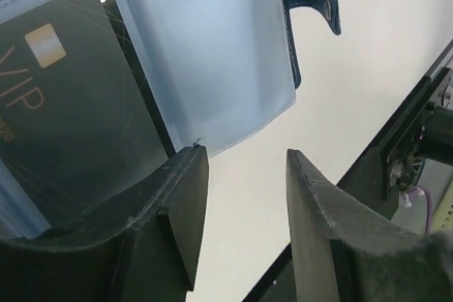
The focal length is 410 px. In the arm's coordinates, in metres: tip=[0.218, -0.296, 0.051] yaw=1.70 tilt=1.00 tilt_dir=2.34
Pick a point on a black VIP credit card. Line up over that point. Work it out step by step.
Black VIP credit card: pixel (51, 85)
Spot straight below the gripper: (186, 130)
Error right in the picture ≈ -0.050 m
Error up in the picture ≈ 0.032 m
Picture right, in the arm's axes = (cos(yaw), sin(yaw)) = (cos(1.70), sin(1.70)) = (-0.129, 0.992)
Picture up, in the arm's axes = (-sin(yaw), cos(yaw)) = (-0.992, -0.129)
Move = error right · picture right + error up · picture up = -0.050 · (-0.129, 0.992) + 0.032 · (-0.992, -0.129) = (-0.025, -0.054) m
Goal = tip + move = (0.218, -0.296) + (-0.025, -0.054) = (0.193, -0.350) m
Length of the move = √((-0.025)² + (-0.054)²) = 0.060 m
Lined up already (within 0.02 m)? 0.060 ≥ 0.02, so no
